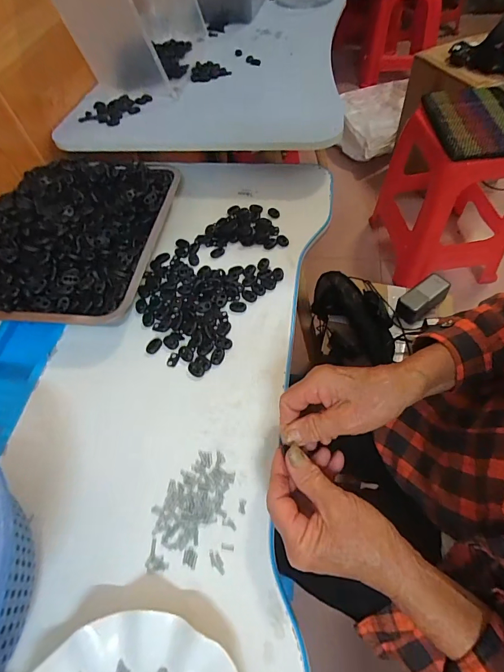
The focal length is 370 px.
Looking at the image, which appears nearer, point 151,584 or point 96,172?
point 151,584

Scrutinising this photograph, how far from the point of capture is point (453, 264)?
1.15m

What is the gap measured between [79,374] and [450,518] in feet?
1.44

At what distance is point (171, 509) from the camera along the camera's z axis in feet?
1.21

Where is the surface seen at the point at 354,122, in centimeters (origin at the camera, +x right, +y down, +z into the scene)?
(48.1, -100.0, 162.9)

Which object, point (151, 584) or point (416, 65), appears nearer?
point (151, 584)

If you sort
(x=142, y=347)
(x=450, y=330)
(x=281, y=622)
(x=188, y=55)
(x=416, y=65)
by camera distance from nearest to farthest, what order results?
(x=281, y=622), (x=450, y=330), (x=142, y=347), (x=188, y=55), (x=416, y=65)

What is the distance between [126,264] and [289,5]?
847 millimetres

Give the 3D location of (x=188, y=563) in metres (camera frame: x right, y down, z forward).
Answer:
(-0.054, 0.198, 0.342)

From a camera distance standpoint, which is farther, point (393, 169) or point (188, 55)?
point (393, 169)

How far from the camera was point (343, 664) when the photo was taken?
30.34 inches

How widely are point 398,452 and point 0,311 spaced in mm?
499

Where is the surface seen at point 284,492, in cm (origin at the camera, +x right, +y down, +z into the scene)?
(2.9, 12.9, 31.5)

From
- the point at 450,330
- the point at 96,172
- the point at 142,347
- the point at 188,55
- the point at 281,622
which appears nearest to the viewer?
the point at 281,622

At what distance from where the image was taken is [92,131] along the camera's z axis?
616 mm

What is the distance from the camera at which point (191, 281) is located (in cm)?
50.7

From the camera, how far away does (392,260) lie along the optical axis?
4.579ft

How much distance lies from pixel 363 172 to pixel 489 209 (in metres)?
0.70

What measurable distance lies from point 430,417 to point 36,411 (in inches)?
18.27

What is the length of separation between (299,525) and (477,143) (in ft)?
3.46

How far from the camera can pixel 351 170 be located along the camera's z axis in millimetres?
1587

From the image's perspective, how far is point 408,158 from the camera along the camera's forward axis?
1.26 meters

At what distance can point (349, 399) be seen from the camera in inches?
12.23
